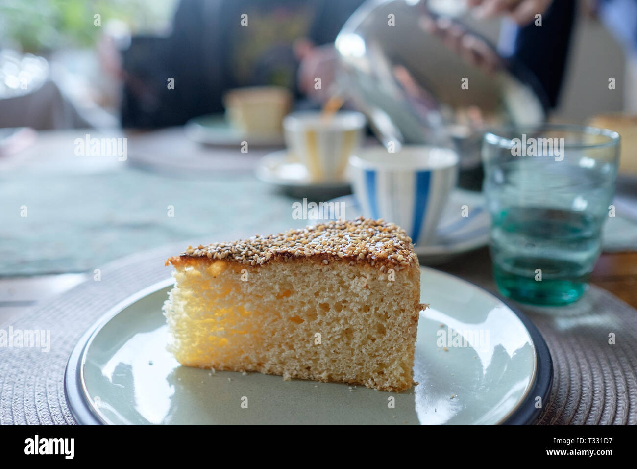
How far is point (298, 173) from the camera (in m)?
0.563
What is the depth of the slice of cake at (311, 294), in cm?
30.0
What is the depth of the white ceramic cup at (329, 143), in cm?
54.6
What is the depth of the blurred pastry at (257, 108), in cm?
71.5
